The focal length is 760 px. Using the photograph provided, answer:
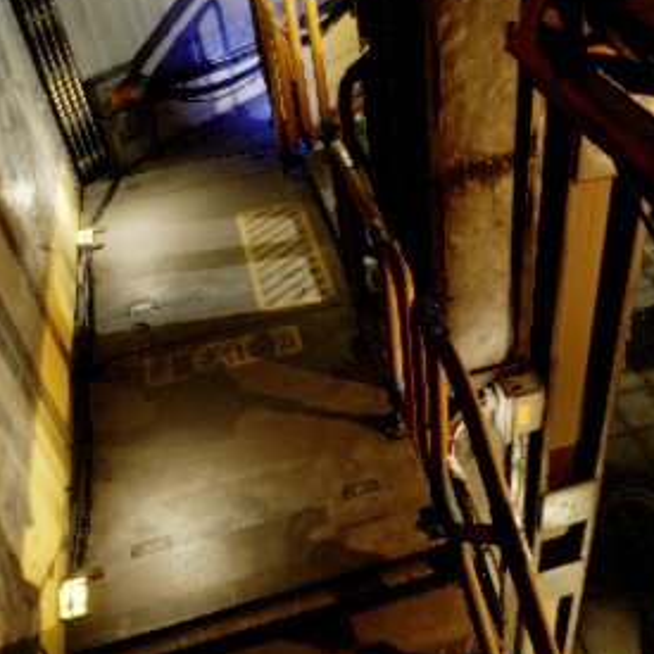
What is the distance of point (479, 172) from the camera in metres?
3.55

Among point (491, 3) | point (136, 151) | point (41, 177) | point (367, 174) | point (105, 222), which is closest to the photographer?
point (491, 3)

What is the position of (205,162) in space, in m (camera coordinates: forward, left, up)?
(6.94, 1.08, 1.50)

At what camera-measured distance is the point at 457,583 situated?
12.6ft

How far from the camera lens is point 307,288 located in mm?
5379

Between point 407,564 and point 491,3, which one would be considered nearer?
point 491,3

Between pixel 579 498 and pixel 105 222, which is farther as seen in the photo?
pixel 105 222

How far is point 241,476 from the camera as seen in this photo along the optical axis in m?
4.21

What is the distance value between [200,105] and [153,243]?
210cm

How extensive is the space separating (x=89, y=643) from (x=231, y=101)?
5579 millimetres

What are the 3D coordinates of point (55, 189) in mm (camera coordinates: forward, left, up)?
(5835, 2013, 1046)

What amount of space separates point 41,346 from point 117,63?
127 inches

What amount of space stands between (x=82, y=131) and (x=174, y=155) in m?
0.86

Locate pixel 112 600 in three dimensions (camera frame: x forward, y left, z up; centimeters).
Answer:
(376, 101, -130)

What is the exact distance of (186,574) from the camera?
3.81 metres

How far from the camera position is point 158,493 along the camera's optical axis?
4205mm

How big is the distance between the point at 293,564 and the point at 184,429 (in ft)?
3.81

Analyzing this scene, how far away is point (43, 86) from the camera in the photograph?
627cm

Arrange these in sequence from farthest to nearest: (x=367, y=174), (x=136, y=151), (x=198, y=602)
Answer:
(x=136, y=151), (x=367, y=174), (x=198, y=602)

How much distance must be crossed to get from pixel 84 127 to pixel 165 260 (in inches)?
64.4

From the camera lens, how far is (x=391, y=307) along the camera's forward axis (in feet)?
12.2

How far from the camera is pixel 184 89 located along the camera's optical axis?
23.5 ft

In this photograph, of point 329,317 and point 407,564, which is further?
point 329,317
